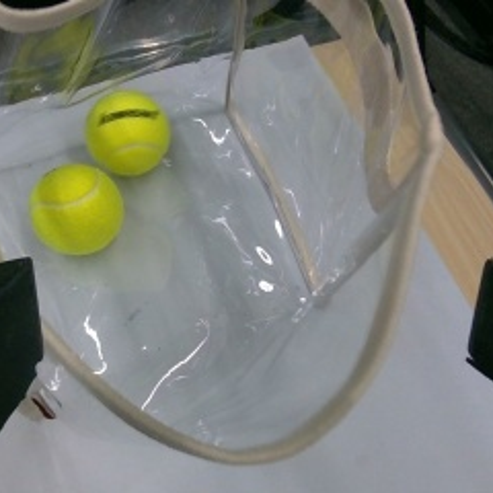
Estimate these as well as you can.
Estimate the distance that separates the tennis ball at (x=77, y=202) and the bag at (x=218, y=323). Roughly 13.6 cm.
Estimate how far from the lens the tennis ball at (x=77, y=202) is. Roughly 30.4 cm.
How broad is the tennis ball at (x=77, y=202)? Roughly 6.3 cm.
